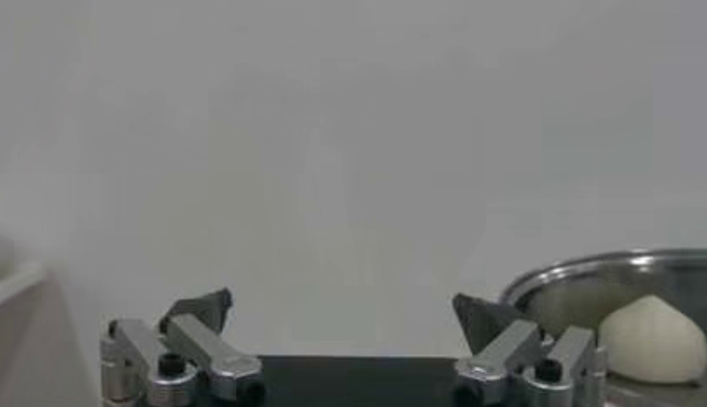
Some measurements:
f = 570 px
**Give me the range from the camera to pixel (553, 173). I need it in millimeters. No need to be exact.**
670

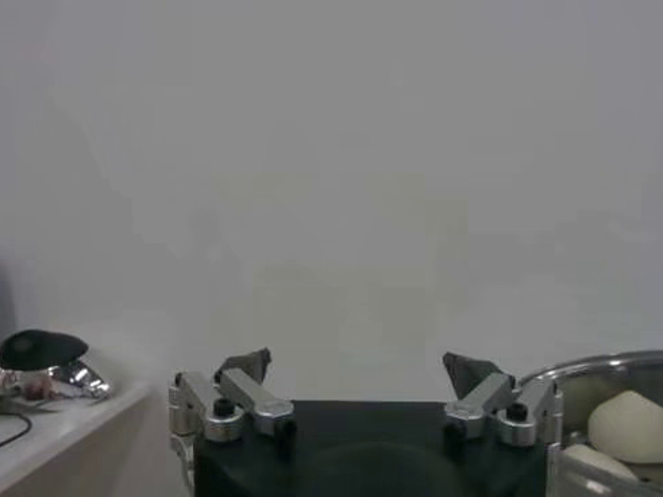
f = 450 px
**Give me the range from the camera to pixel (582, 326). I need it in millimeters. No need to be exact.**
636

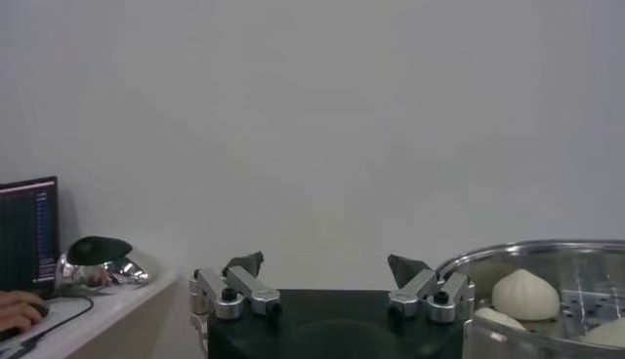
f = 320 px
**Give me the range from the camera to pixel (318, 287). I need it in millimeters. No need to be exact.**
693

